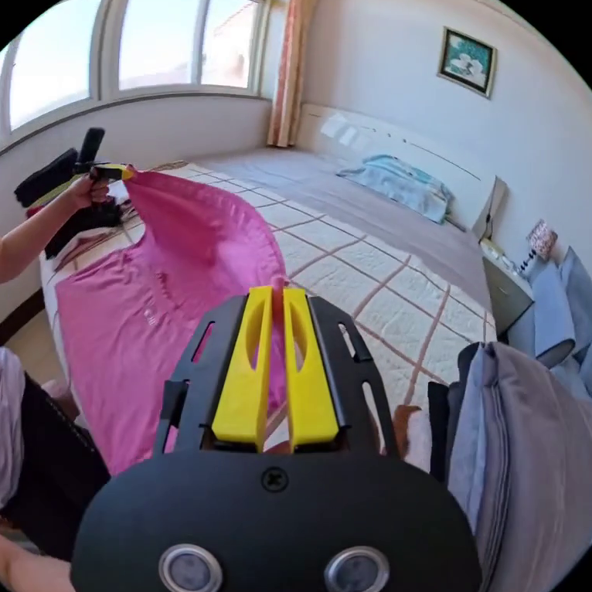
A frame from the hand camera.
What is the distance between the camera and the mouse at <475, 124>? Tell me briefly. I don't see the mouse anywhere in the frame.
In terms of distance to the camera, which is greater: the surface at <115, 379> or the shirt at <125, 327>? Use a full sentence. Of the surface at <115, 379> and the shirt at <125, 327>, the more distant from the viewpoint is the shirt at <125, 327>.
